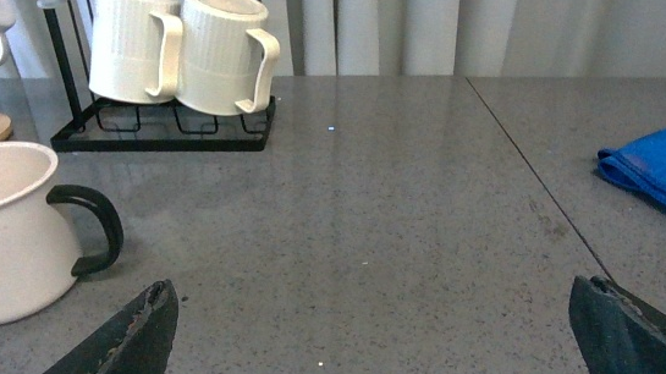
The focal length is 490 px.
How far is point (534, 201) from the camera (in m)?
0.422
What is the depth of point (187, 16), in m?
0.427
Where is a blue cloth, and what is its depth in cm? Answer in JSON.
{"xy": [665, 165], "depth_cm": 42.3}
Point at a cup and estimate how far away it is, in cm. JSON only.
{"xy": [5, 253], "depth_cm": 27.6}
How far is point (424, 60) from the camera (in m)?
0.732
